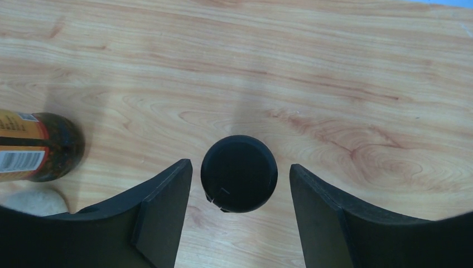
(1) how far r the fingers from the point at (239, 181)
(Unit: inches) Answer in a sentence.
Solution: The gap is 1.0 in.
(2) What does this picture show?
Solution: It shows a round black object between two dark gripper fingers over a wood-grain surface, with a labelled brown container partly in view at the left.
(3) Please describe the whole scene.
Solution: A wrist or gripper camera looks down at a light surface with a wood grain, with two dark gripper fingers reaching in from the bottom. A round black object sits between the fingertips. At the left edge are part of a dark brown container with a label and barcode, and a pale rounded object below it.
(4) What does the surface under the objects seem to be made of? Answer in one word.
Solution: Wood
